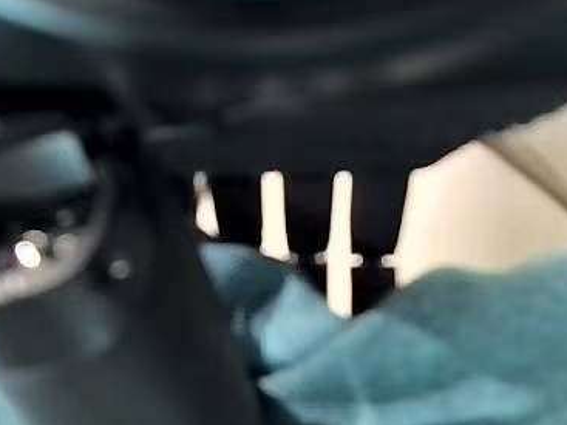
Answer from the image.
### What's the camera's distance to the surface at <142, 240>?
About 71 millimeters from the camera.

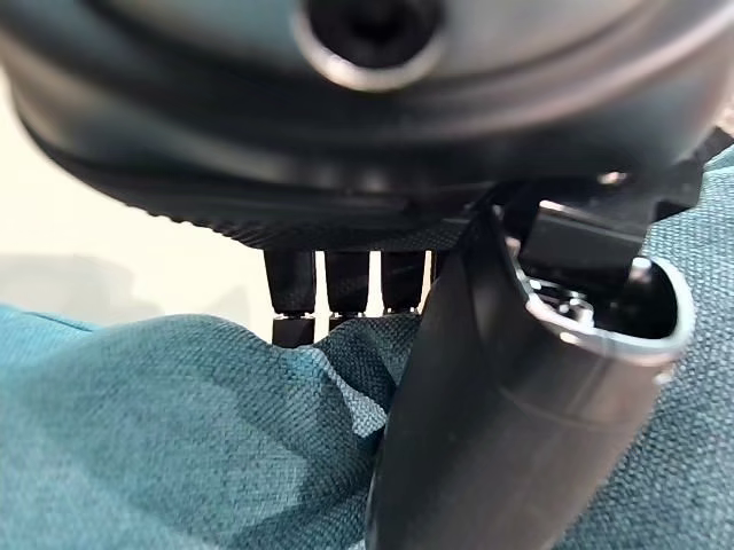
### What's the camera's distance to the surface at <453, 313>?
About 68 millimeters from the camera.

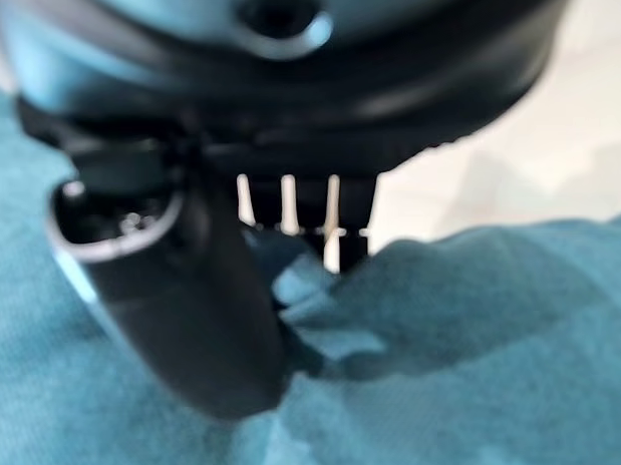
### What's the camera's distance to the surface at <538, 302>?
About 107 millimeters from the camera.

